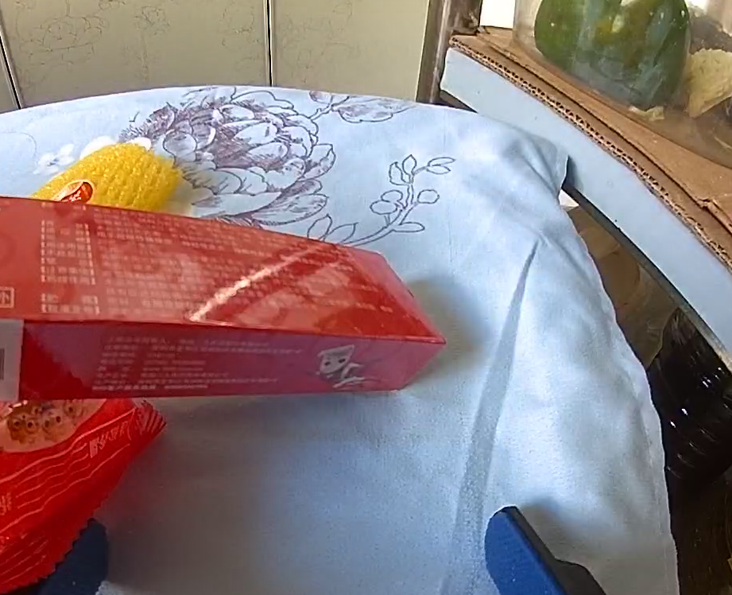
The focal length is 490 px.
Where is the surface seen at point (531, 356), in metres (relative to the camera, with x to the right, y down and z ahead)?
(0.053, 0.017, 0.150)

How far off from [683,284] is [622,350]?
0.09 metres

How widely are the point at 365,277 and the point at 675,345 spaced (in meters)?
0.44

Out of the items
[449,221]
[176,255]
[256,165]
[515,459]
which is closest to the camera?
[176,255]

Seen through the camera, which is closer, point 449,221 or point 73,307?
point 73,307

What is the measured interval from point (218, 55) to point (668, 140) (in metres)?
0.66

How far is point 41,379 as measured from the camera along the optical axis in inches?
2.91

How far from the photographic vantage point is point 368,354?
123 millimetres

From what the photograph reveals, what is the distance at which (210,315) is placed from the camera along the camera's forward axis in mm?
93

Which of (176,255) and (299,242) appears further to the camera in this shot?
(299,242)

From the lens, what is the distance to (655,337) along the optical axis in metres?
0.48

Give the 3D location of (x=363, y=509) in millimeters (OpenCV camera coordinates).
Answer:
(0, 52, 114)

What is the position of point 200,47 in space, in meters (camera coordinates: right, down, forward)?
(-0.234, -0.395, 0.654)

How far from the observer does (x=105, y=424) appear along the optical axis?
0.09 metres

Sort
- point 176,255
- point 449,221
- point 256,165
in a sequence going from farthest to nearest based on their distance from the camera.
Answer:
1. point 256,165
2. point 449,221
3. point 176,255

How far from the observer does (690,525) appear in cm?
43.2

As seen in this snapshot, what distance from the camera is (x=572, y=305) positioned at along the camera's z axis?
164 millimetres

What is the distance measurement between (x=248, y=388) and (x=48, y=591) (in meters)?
0.06

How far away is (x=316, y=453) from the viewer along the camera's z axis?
0.406ft

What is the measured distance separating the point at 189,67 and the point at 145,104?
0.53 m

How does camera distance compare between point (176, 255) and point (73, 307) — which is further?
point (176, 255)

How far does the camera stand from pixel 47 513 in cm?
6.8

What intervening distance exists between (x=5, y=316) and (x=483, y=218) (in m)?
0.17
